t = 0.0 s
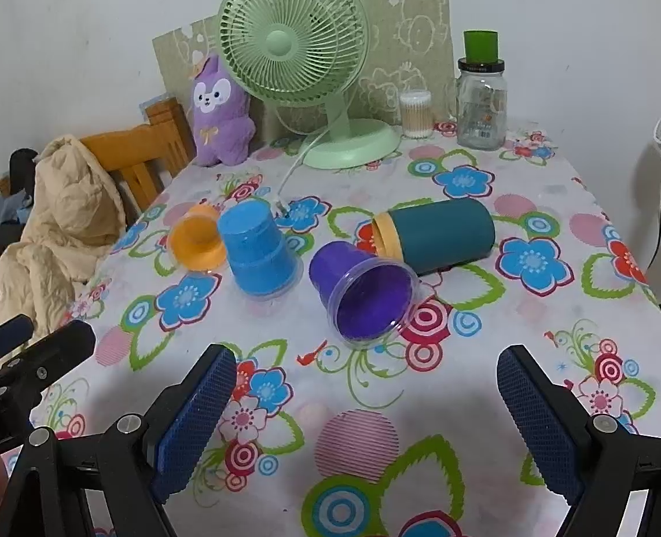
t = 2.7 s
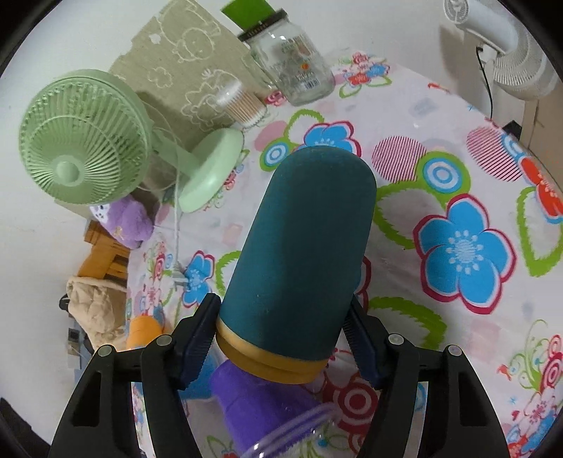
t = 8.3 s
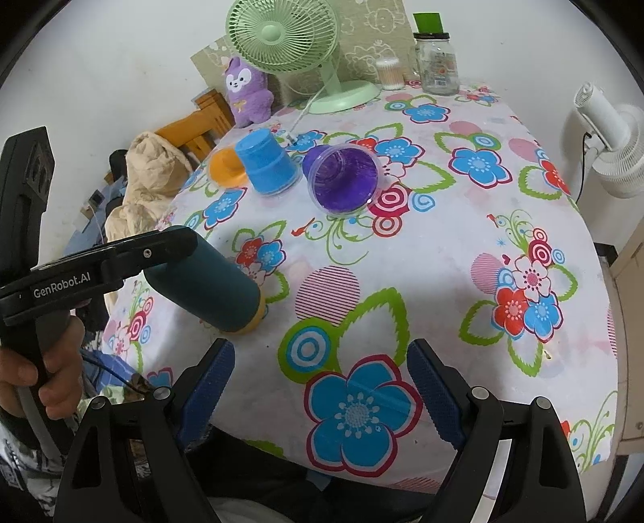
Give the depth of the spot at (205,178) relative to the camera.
The z-distance from the camera to the spot at (205,178) is 465 millimeters.

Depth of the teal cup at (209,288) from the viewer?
In this image, the depth of the teal cup at (209,288) is roughly 168 millimeters.

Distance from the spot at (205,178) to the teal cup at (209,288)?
The 3D distance between the teal cup at (209,288) and the spot at (205,178) comes to 405 millimeters.

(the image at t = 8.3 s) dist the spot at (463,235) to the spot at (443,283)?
The actual distance between the spot at (463,235) and the spot at (443,283) is close to 55 millimeters.

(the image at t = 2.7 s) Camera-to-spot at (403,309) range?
The spot at (403,309) appears at a camera distance of 124 millimeters.

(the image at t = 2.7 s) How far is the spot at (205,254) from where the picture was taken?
The depth of the spot at (205,254) is 273 millimeters.

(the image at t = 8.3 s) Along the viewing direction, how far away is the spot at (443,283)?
The z-distance from the camera to the spot at (443,283) is 182 millimeters.

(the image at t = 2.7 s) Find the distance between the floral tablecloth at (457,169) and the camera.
The distance between the lens and the floral tablecloth at (457,169) is 125 millimeters.

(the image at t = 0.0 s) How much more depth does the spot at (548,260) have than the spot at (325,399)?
With the spot at (325,399) set to zero depth, the spot at (548,260) sits at 49 millimeters.

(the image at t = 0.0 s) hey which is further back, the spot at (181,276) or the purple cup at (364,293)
Comparing the purple cup at (364,293) and the spot at (181,276), the more distant object is the spot at (181,276).

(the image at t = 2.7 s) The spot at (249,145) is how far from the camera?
The camera is separated from the spot at (249,145) by 307 millimeters.

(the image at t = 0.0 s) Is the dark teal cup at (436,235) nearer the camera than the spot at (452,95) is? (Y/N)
Y

